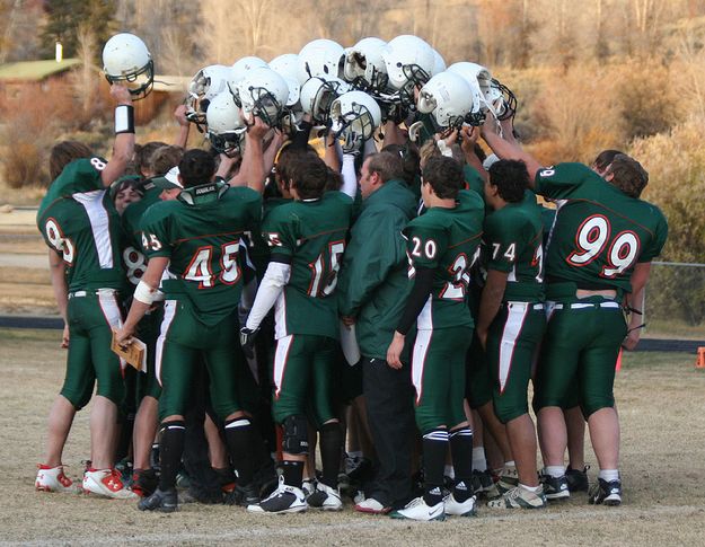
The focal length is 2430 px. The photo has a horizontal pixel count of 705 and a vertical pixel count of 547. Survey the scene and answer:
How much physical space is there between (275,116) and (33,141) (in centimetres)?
5813

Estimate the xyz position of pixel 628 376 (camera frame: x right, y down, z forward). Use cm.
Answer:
(342, 127, 3009)

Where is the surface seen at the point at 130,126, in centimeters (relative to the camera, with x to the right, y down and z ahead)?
(-134, -88, 1462)

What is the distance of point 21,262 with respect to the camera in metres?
51.5

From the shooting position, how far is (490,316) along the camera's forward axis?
14227 millimetres

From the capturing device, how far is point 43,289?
159ft

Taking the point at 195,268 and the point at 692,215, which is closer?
the point at 195,268

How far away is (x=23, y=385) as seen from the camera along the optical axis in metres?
26.5

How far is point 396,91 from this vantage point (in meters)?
15.4

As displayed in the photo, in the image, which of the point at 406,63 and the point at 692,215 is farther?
the point at 692,215

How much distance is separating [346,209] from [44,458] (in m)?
4.39

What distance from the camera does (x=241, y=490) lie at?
1415cm

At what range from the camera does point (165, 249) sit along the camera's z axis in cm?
1346

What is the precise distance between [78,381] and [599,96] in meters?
59.2

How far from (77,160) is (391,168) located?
74.9 inches

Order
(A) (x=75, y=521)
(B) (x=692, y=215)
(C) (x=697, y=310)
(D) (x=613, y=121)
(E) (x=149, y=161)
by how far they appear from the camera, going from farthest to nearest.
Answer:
(D) (x=613, y=121)
(B) (x=692, y=215)
(C) (x=697, y=310)
(E) (x=149, y=161)
(A) (x=75, y=521)

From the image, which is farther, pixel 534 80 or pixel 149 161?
pixel 534 80

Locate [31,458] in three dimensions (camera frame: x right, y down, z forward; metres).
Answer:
(-2.33, 1.34, 17.56)

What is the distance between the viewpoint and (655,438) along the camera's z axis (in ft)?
67.5

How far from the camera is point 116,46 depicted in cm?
1491

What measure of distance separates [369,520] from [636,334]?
3.08 metres

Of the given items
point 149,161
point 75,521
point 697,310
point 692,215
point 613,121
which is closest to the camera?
point 75,521

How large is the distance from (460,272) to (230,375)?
1506 millimetres
